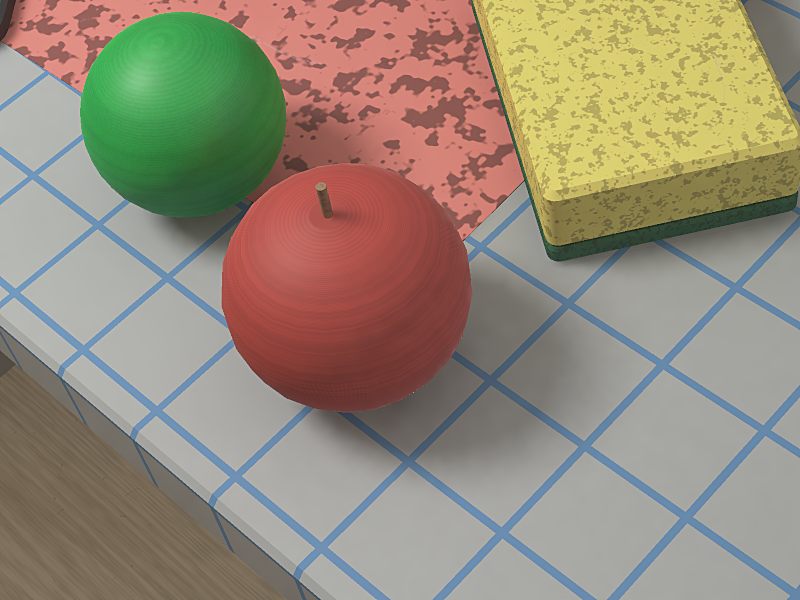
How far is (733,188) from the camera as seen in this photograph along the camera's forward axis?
0.40 m

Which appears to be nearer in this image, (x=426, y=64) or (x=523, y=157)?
(x=523, y=157)

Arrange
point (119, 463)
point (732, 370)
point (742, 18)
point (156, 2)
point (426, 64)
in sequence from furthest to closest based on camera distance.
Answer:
1. point (119, 463)
2. point (156, 2)
3. point (426, 64)
4. point (742, 18)
5. point (732, 370)

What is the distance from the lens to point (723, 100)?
40.3 centimetres

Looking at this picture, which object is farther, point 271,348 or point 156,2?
point 156,2

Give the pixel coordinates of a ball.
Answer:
(183, 114)

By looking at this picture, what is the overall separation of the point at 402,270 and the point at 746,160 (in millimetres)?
101

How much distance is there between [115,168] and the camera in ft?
1.34

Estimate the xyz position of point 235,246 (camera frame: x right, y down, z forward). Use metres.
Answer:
(-0.040, -0.013, 0.368)

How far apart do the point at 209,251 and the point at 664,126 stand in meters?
0.13

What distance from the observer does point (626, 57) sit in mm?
416

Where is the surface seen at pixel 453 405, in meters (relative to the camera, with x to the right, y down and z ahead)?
(0.014, 0.027, 0.391)

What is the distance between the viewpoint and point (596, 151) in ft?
1.30

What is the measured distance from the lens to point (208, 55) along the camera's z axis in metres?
0.40

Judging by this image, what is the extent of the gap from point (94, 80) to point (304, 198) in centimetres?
8.1

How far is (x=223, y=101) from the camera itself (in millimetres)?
399

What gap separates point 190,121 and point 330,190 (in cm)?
5.5

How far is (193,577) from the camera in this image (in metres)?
1.39
